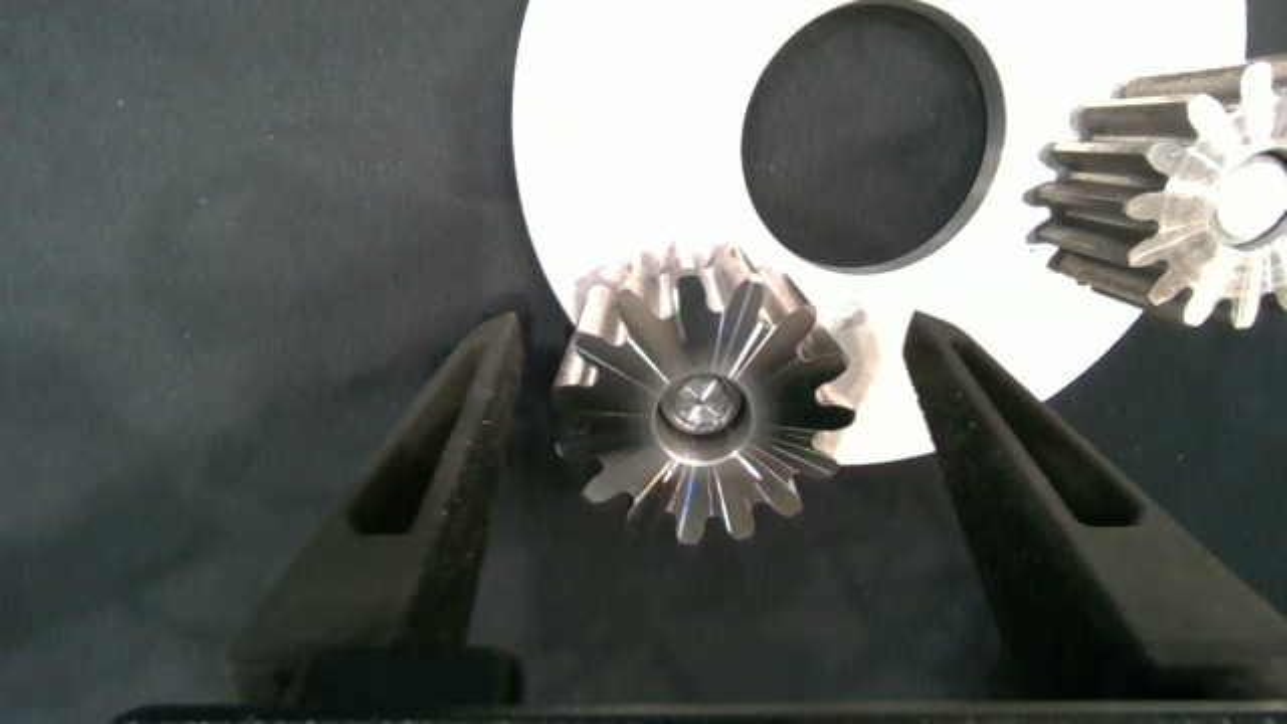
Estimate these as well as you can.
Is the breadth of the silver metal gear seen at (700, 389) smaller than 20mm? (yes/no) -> No
